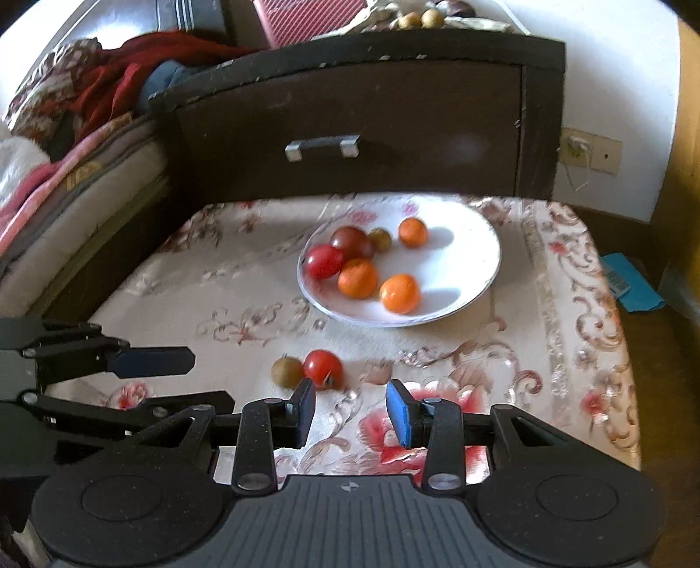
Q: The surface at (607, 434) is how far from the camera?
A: Roughly 16.0 cm.
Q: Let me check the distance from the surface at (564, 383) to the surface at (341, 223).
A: Roughly 26.6 cm.
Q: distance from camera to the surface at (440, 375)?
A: Roughly 23.0 cm.
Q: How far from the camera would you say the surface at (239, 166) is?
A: Roughly 41.2 cm.
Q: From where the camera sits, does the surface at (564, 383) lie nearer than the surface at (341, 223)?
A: Yes.
